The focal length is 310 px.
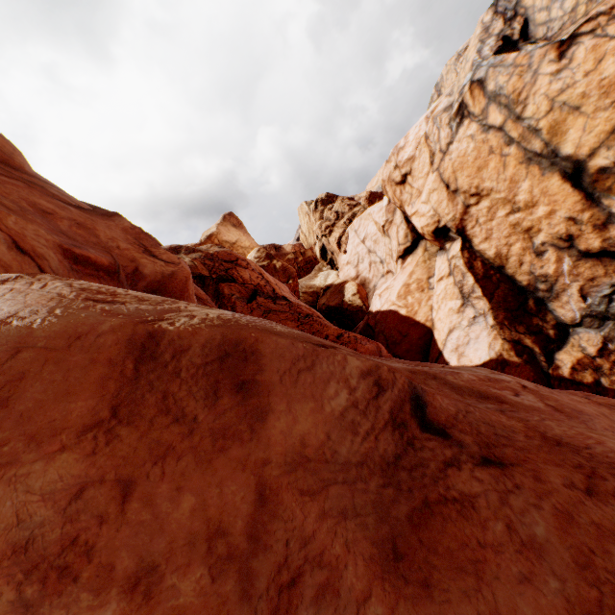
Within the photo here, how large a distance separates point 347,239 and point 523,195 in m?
31.5

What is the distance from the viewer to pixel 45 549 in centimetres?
130

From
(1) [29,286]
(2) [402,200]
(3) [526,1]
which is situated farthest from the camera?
(2) [402,200]

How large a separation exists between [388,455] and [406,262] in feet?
78.8

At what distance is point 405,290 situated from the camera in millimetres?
23000

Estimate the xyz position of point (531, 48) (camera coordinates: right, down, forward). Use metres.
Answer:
(9.68, -11.17, 13.27)

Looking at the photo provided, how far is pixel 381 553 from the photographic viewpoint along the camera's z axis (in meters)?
1.89

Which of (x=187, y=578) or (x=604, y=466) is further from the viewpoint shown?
(x=604, y=466)

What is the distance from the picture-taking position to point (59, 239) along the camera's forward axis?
6531 millimetres

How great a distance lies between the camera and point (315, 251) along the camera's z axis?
176 ft

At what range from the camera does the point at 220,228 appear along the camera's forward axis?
55.8 m

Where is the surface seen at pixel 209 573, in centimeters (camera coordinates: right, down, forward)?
(-50, 136, 158)

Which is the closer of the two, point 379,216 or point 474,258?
point 474,258

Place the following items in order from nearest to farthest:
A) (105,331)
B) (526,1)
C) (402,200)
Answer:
1. (105,331)
2. (526,1)
3. (402,200)

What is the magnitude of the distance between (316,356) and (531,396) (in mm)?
5015

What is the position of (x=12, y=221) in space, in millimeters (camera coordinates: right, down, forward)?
(-5186, -1514, 5414)

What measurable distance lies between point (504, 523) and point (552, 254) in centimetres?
1724

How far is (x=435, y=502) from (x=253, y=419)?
4.96ft

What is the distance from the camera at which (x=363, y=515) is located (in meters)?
2.01

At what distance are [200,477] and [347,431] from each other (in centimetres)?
107

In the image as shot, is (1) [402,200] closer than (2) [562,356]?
No

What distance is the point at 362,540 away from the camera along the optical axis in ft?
6.19

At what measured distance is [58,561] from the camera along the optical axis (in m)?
1.31
